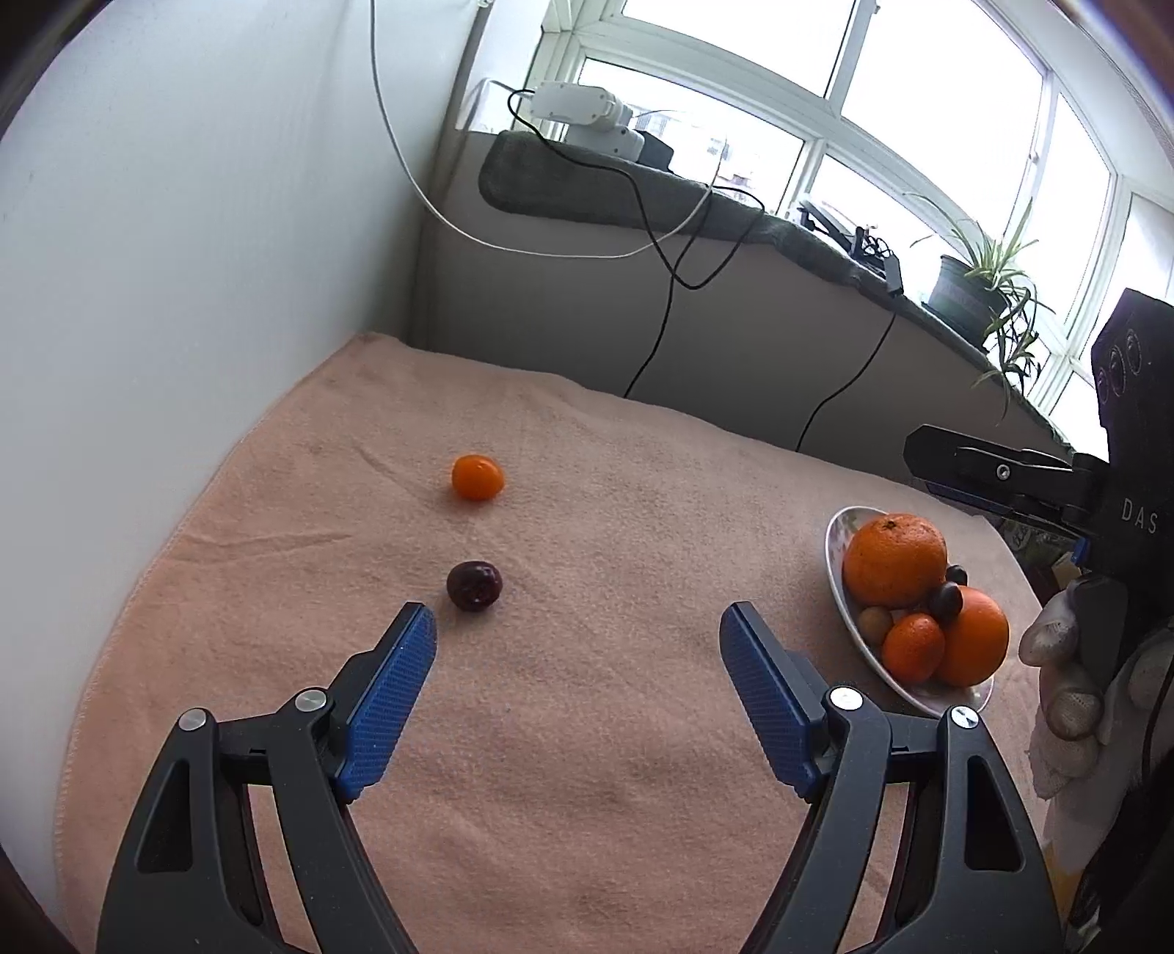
The width of the small orange fruit @ (x=478, y=478) is 0.028 m.
Between the peach-coloured cloth @ (x=580, y=789) and the plate @ (x=931, y=697), the more distant from the lens is the plate.
The z-distance from the camera to the small orange fruit @ (x=478, y=478) is 0.234 m.
Between the peach-coloured cloth @ (x=580, y=789) and the plate @ (x=931, y=697), the distance is 0.211 m.
